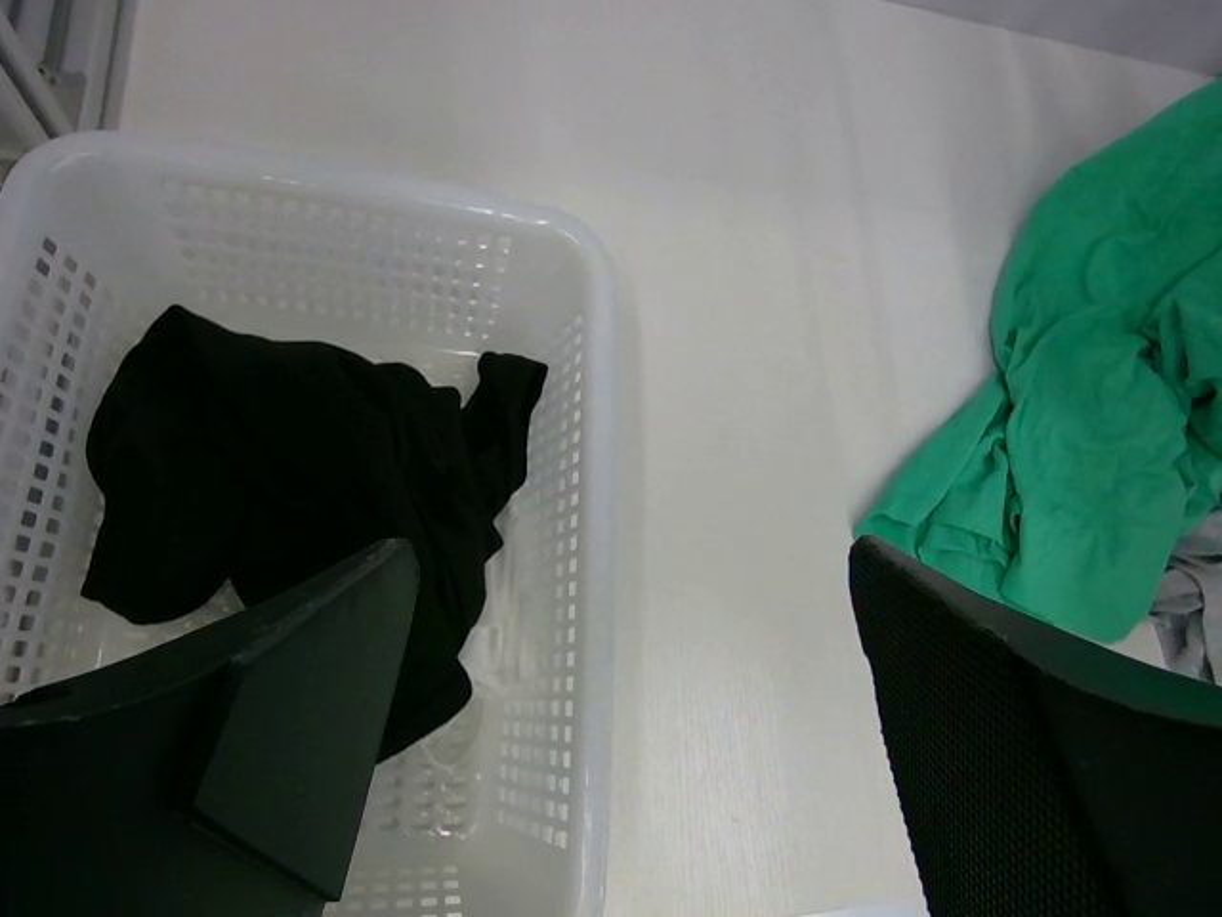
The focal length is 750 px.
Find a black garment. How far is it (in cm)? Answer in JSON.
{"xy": [252, 459], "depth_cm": 30.1}
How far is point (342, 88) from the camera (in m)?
0.487
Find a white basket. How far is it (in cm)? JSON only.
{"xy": [121, 228], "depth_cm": 34.5}
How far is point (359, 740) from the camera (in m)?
0.121
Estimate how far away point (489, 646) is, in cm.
35.0
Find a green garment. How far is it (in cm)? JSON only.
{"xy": [1051, 497], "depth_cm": 50.5}
